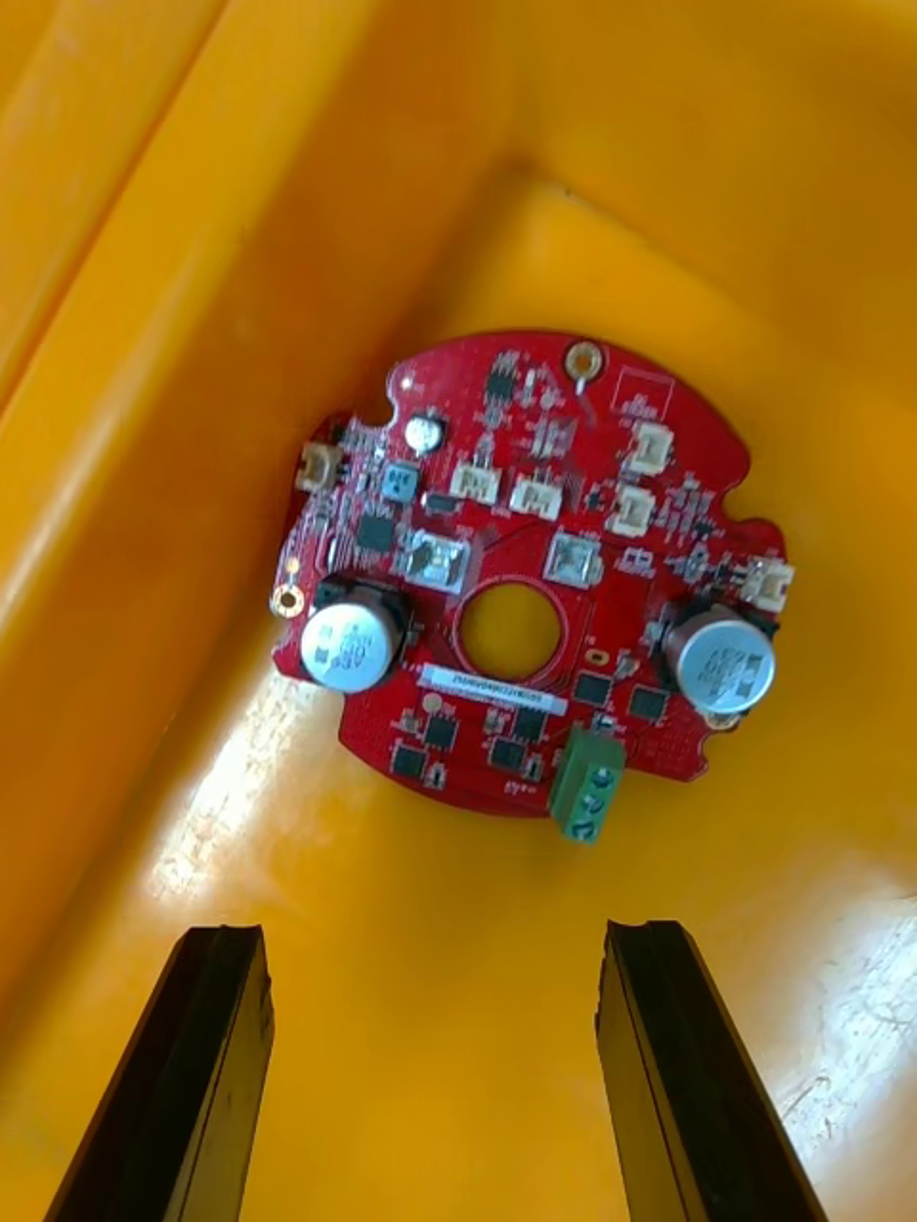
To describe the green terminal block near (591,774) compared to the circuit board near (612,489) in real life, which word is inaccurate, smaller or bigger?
bigger
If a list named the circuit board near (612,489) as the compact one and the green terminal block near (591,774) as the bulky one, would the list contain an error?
yes
